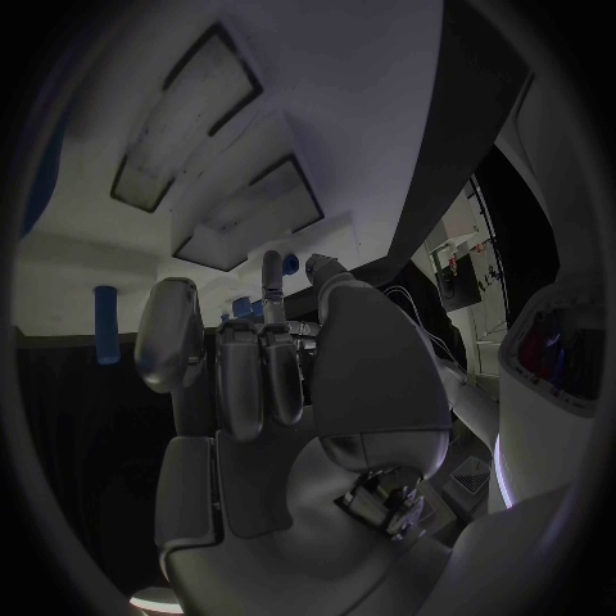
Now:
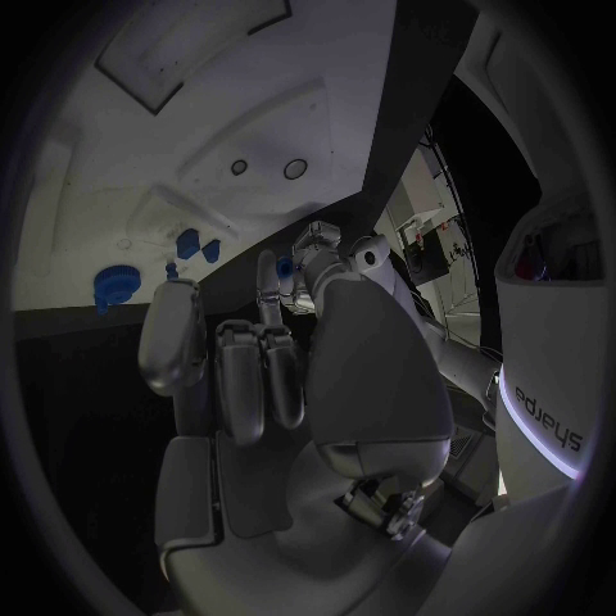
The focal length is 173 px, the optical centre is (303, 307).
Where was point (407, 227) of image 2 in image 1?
[440, 251]
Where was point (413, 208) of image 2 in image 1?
[447, 233]
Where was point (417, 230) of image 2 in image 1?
[451, 254]
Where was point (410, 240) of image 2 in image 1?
[443, 264]
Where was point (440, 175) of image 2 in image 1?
[474, 197]
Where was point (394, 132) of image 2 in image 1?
[416, 221]
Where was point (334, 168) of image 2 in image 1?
[361, 251]
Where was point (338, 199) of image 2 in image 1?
[366, 263]
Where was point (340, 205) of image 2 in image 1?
[368, 265]
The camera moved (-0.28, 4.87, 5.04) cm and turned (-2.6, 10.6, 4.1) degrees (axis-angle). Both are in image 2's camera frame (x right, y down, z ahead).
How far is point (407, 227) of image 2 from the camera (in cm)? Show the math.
Match in image 1: (440, 251)
Lens distortion: too large to triangulate
Depth ≈ 137.2 cm
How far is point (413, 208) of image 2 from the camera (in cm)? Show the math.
Match in image 1: (447, 233)
Lens distortion: too large to triangulate
Depth ≈ 111.4 cm
